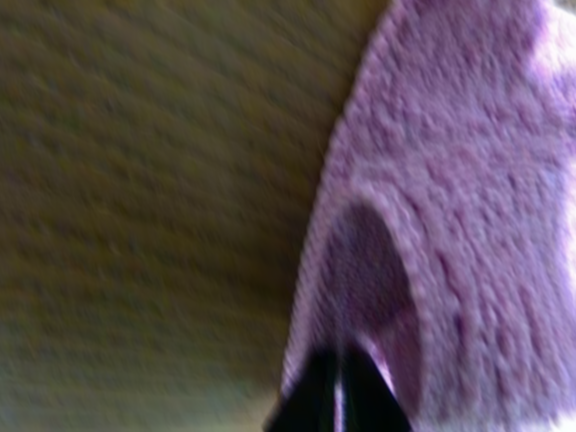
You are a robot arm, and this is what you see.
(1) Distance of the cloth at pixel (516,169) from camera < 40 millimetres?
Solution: No.
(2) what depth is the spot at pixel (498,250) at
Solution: ~84 millimetres.
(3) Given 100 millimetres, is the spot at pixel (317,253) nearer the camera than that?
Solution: Yes.
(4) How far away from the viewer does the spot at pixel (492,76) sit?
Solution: ~84 millimetres.
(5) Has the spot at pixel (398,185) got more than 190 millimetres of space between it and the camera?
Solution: No.
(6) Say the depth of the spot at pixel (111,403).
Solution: ~77 millimetres.
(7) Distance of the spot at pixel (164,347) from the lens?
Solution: ~78 millimetres.
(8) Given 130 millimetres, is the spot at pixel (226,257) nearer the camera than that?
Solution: Yes.
